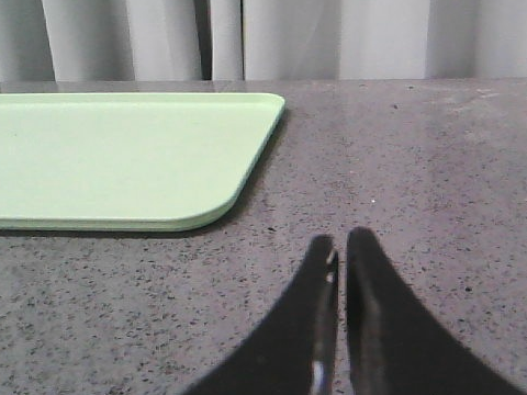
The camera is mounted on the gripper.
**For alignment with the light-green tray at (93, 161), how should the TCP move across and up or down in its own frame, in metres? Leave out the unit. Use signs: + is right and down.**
[-0.201, 0.110]

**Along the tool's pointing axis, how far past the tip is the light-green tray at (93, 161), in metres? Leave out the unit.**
0.298

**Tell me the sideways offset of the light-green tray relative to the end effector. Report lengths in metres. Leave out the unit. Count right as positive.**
-0.201

